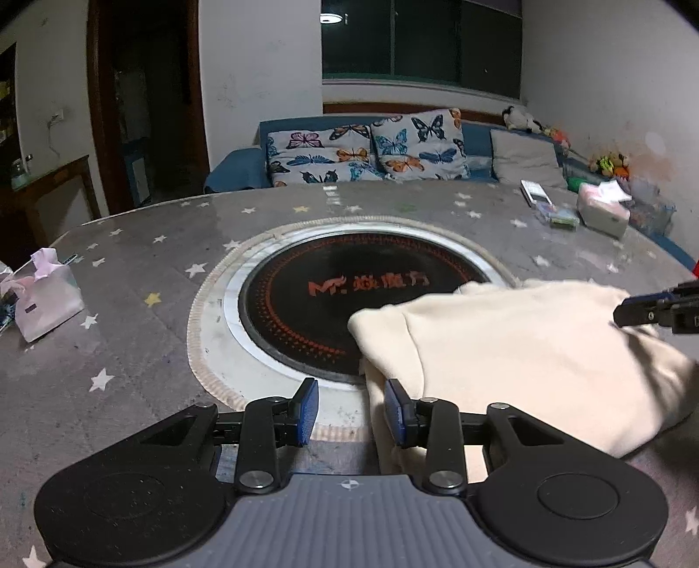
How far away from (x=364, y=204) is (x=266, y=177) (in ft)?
4.381

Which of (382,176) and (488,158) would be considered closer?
(382,176)

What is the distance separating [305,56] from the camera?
5.189 ft

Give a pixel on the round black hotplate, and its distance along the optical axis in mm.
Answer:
(349, 288), 295 mm

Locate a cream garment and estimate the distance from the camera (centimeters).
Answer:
(515,349), 18.8 centimeters

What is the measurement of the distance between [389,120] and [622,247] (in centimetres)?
172.8

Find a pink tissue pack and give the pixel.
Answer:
(41, 297)

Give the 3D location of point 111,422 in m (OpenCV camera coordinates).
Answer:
(-0.160, 0.077, 0.163)

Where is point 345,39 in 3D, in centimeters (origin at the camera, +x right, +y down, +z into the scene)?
(-5.0, -224.6, 203.5)

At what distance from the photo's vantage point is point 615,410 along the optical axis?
142 mm

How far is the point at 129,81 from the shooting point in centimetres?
242.6

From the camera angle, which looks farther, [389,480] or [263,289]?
[263,289]

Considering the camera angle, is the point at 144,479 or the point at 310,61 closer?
the point at 144,479

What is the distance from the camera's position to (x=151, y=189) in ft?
9.611

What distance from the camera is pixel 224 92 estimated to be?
1.611m

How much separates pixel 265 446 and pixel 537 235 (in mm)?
446

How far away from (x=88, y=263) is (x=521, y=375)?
0.520 meters

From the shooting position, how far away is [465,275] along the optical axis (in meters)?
0.315

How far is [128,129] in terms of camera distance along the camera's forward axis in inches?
107.18

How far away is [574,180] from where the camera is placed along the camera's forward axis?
5.872 feet
